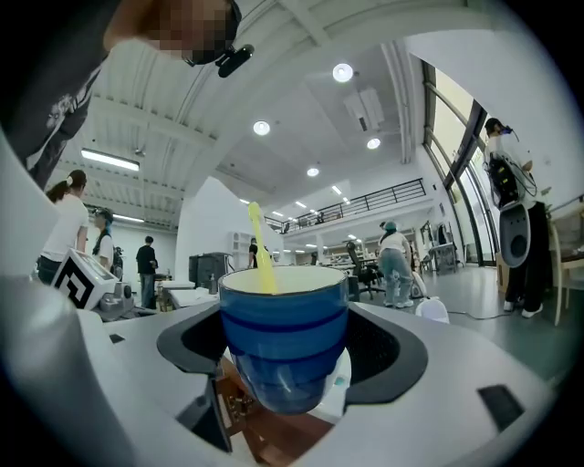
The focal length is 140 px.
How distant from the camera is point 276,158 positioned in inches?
226.64

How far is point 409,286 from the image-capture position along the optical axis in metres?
1.461

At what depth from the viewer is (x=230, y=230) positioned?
402.0cm

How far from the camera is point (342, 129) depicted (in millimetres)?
4230

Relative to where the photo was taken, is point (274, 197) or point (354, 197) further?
point (274, 197)

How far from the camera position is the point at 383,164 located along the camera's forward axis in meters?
5.095

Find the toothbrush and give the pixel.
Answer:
(261, 251)

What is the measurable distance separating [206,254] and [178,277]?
2.473ft

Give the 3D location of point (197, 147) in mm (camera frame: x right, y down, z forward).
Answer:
(-1477, -1419, 1746)

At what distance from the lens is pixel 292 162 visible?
6.080 meters

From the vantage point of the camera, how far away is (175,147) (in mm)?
1615

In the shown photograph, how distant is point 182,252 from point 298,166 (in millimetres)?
6061

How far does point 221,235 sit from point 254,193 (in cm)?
521.4

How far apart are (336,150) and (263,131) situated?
332.9 cm

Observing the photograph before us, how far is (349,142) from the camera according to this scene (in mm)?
4783

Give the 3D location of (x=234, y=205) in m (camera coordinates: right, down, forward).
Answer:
(-1.842, -1.007, 4.418)

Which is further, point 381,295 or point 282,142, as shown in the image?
point 282,142

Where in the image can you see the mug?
(284, 333)

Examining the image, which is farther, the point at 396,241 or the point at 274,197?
the point at 274,197
